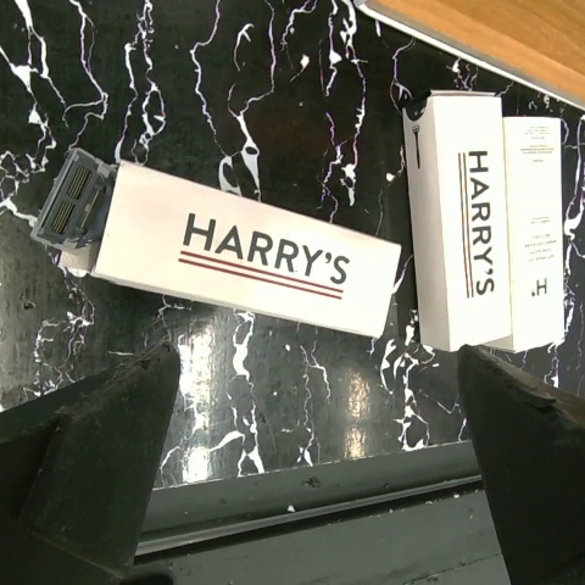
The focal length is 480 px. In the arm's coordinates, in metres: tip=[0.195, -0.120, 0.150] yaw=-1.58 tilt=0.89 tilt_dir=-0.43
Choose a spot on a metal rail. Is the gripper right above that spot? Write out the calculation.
Metal rail: pixel (301, 500)
Where the gripper would land: (213, 311)
Gap right in the picture ≈ 0.061 m
Gap up in the picture ≈ -0.134 m
Picture right, in the arm's axes = (cos(yaw), sin(yaw)) = (cos(-1.58), sin(-1.58)) = (-0.009, -1.000)
Picture up, in the arm's axes = (-sin(yaw), cos(yaw)) = (1.000, -0.009)
Move = gap right × picture right + gap up × picture up = 0.061 × (-0.009, -1.000) + (-0.134) × (1.000, -0.009) = (-0.135, -0.060) m
Goal = tip + move = (0.195, -0.120) + (-0.135, -0.060) = (0.060, -0.180) m
Length of the move = √((-0.135)² + (-0.060)²) = 0.148 m
Lined up (within 0.02 m)? 0.148 ≥ 0.02, so no
